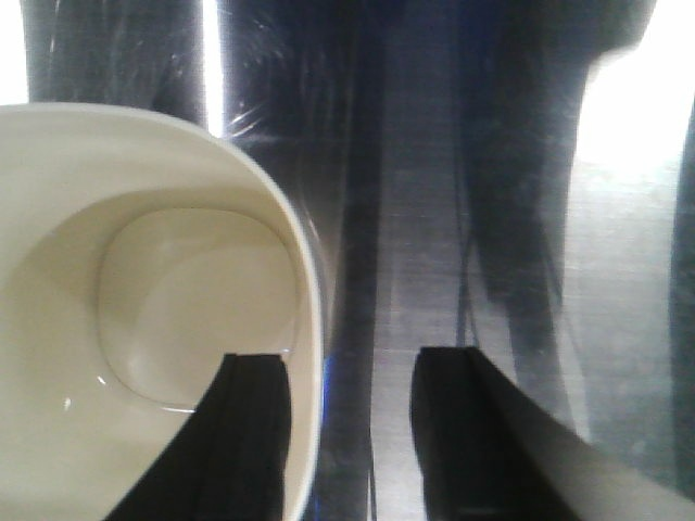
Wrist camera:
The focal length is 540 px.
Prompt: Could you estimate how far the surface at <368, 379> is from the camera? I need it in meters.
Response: Depth: 0.237 meters.

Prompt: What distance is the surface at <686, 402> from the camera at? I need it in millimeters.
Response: Estimated at 229 millimeters.

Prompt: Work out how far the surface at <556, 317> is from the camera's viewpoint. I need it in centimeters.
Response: About 23.2 centimeters from the camera.

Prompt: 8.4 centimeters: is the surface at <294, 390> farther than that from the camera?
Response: yes

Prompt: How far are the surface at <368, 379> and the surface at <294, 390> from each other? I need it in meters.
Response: I get 0.054 meters.

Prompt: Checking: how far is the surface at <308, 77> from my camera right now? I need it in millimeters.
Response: It's about 244 millimeters away.

